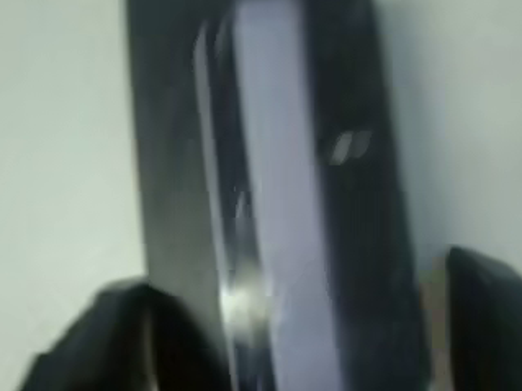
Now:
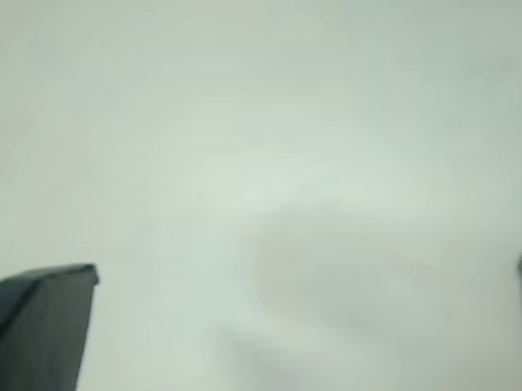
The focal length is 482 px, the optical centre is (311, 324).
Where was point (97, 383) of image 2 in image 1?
out of view
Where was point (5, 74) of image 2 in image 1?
out of view
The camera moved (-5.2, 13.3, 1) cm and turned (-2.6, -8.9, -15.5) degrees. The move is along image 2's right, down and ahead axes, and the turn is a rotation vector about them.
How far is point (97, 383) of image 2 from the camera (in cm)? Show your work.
Same point in image 1: out of view, so can't triangulate
Estimated depth ≈ 16.9 cm
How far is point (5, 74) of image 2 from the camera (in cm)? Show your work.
Same point in image 1: out of view, so can't triangulate
Estimated depth ≈ 18.6 cm
